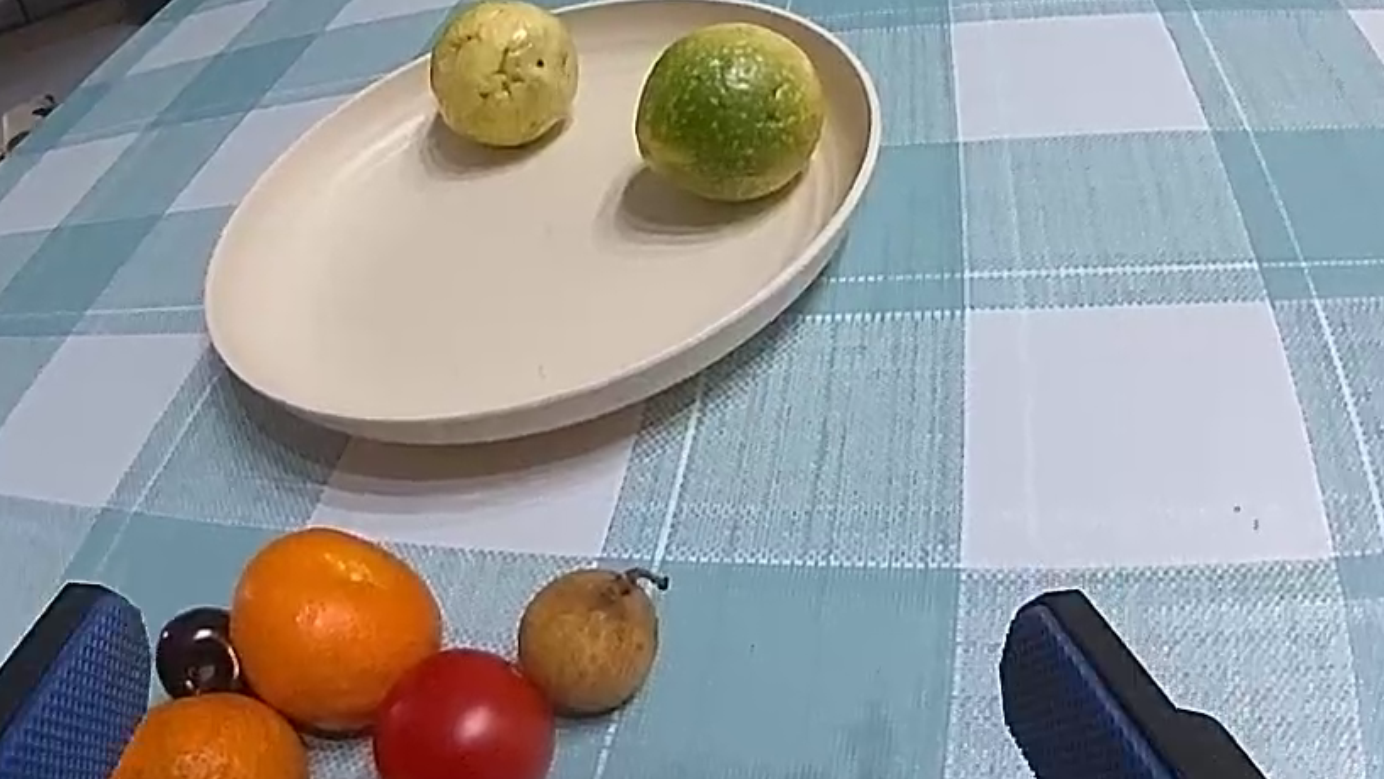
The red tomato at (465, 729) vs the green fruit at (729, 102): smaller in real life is the red tomato.
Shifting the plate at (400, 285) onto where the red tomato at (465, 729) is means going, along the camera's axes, 3.3 centimeters to the right, 7.7 centimeters down and 14.3 centimeters back.
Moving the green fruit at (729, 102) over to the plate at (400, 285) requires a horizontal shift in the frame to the left.
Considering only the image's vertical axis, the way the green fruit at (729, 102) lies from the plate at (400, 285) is up.
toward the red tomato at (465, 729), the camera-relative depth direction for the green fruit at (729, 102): closer
